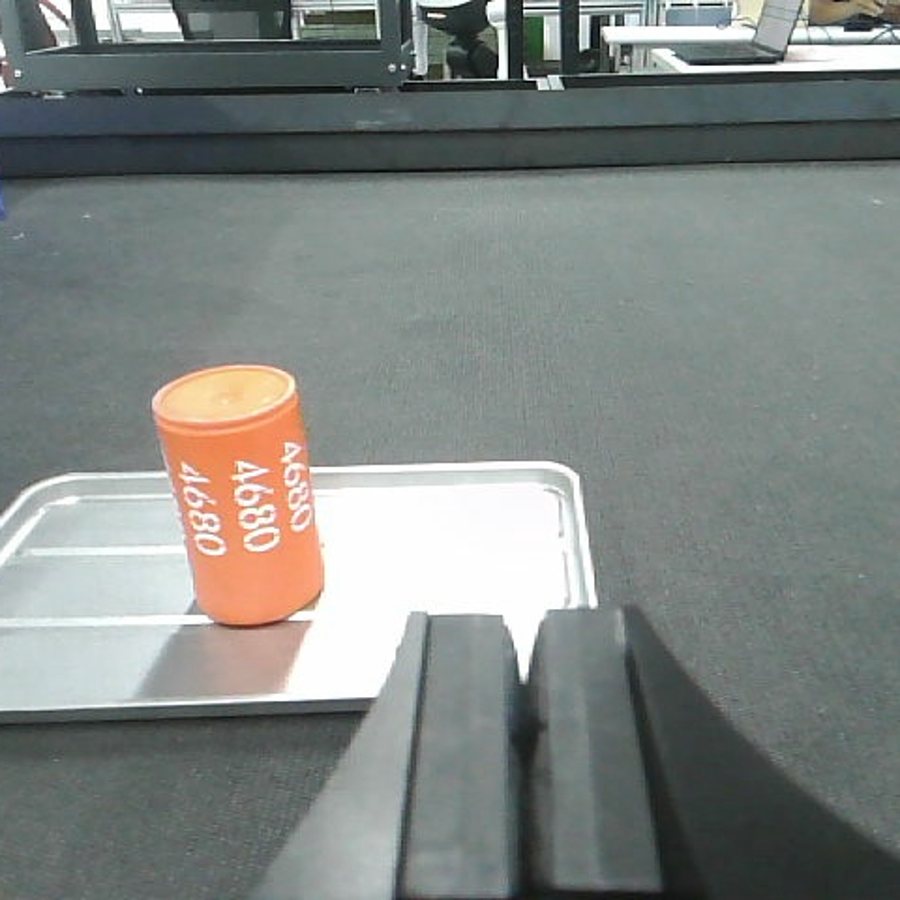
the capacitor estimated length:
9.2 centimetres
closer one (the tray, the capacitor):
the capacitor
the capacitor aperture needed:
4.4 centimetres
